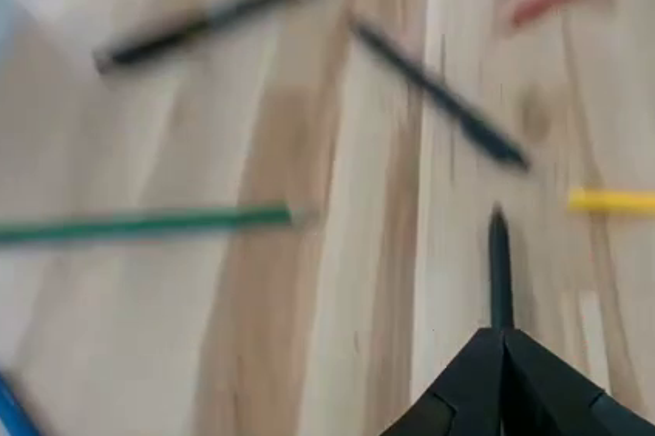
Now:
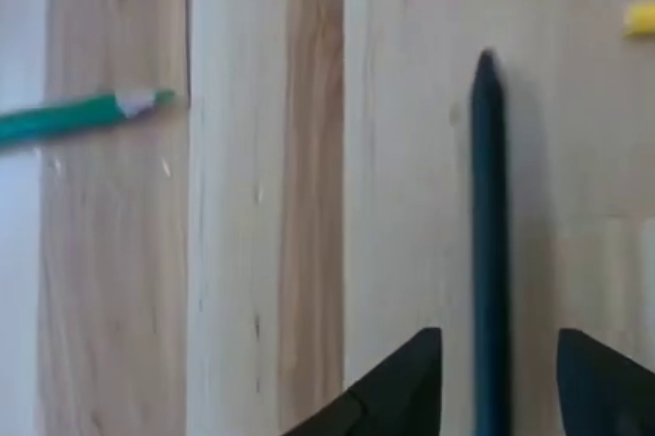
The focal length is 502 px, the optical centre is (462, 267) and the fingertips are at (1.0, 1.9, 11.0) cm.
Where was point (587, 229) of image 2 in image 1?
[552, 299]
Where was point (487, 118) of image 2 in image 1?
[498, 235]
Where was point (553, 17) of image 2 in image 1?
[529, 194]
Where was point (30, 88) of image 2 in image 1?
[228, 194]
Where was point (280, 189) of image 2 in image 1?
[378, 266]
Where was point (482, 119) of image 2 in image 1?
[496, 235]
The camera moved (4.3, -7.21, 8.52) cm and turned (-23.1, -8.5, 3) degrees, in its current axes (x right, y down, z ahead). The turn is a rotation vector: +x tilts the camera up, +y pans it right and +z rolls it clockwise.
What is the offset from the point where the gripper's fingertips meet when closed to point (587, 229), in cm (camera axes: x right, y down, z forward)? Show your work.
In image 1: (552, 299)
Lens distortion: small
Without the rotation = (552, 299) rotated by (23.1, 8.5, -3) degrees = (637, 79)
Parallax in y = 79 - 229 = -150 px
Pixels from centre = 79 - 267 = -188 px
Depth = (focal length · move down - pixels from centre · move ahead) / parallax = (502 · (-7.21) - (-188) · 8.52) / (-150) = (-3619.42 - (-1601.76)) / (-150) = -2017.66 / (-150) = 13.5 cm
Right of the camera = (x - centre x) · depth / focal length = (587 - 462) · 13.5 / 502 = 3.4 cm
Down from the camera = (y - centre y) · depth / focal length = (229 - 267) · 13.5 / 502 = -1.0 cm
Offset = (right, down, depth) - fingertips = (3.4, -1.0, 13.5) - (1.0, 1.9, 11.0) = (2.4, -2.9, 2.5) cm
Between the fingers? no
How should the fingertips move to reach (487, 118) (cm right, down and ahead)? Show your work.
In image 1: (498, 235)
Lens distortion: small
Without the rotation = (498, 235) rotated by (23.1, 8.5, -3) degrees = (576, 6)
Parallax in y = 6 - 118 = -112 px
Pixels from centre = 6 - 267 = -261 px
Depth = (focal length · move down - pixels from centre · move ahead) / parallax = (502 · (-7.21) - (-261) · 8.52) / (-112) = (-3619.42 - (-2223.72)) / (-112) = -1395.7 / (-112) = 12.5 cm
Right of the camera = (x - centre x) · depth / focal length = (487 - 462) · 12.5 / 502 = 0.6 cm
Down from the camera = (y - centre y) · depth / focal length = (118 - 267) · 12.5 / 502 = -3.7 cm
Offset = (right, down, depth) - fingertips = (0.6, -3.7, 12.5) - (1.0, 1.9, 11.0) = (-0.4, -5.6, 1.5) cm
Between the fingers? no
